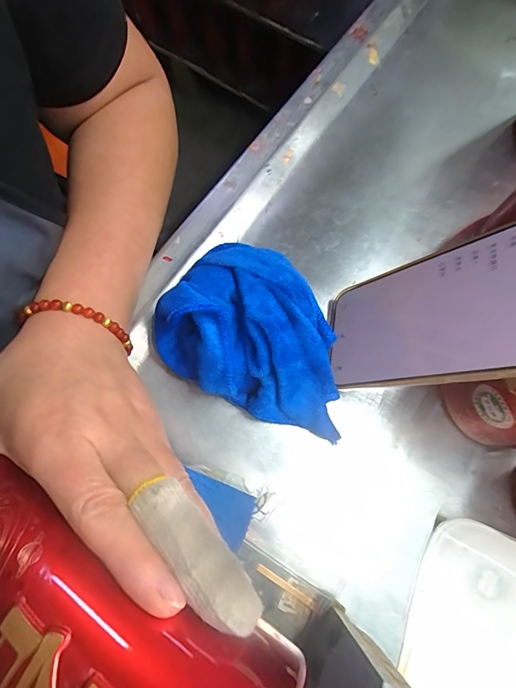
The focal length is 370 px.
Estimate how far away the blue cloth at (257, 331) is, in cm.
25.0
